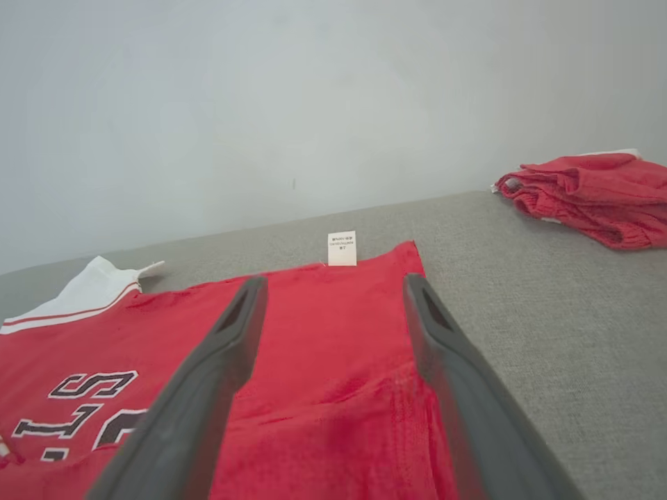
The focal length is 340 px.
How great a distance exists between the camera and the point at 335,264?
309 mm

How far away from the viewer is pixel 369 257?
1.064 ft

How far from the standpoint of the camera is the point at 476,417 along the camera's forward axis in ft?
0.202

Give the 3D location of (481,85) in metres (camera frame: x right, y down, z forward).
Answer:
(0.212, -0.236, 0.489)

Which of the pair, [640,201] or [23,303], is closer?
[640,201]

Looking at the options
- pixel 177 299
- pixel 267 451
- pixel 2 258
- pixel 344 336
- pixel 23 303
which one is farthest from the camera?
pixel 2 258

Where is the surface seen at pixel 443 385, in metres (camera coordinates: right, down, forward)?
(0.025, 0.031, 0.074)

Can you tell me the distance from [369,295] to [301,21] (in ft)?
1.349

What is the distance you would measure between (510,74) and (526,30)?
0.053 m

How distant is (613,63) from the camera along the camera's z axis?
0.455m

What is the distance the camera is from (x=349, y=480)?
0.159 metres

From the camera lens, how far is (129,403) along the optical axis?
9.02 inches

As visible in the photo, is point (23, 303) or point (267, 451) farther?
point (23, 303)

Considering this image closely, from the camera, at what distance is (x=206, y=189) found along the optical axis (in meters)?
0.618

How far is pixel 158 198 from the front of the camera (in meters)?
0.636

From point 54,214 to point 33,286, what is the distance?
10.54 inches

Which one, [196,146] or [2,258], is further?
[2,258]

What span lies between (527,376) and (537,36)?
0.475 m

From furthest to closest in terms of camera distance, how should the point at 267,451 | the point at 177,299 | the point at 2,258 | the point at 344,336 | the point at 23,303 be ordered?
the point at 2,258 → the point at 23,303 → the point at 177,299 → the point at 344,336 → the point at 267,451

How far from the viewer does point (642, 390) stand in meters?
0.167

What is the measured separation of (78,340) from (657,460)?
423 millimetres

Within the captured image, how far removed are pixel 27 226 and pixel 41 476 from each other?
2.292ft

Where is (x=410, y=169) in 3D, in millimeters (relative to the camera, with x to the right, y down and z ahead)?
(126, -132, 561)
